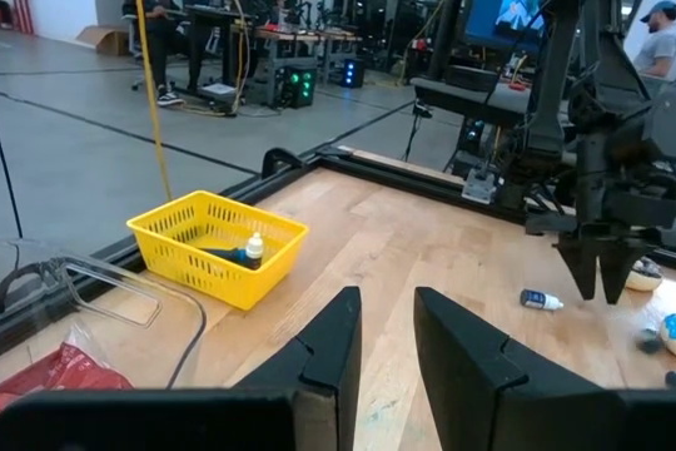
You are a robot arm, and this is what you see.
1. width of the yellow basket at [204, 221] less than 20 cm?
yes
2. Horizontally speaking, does the yellow basket at [204, 221] need to move left or right to be in the middle of the image?
right
3. The spot occupied by the yellow basket at [204, 221] is where the white cap at [254, 248] needs to end up; what move in the camera's left/right, up/down and forward/back directions gets it there? (in cm)
7.5 cm left, then 3.0 cm up, then 6.1 cm forward
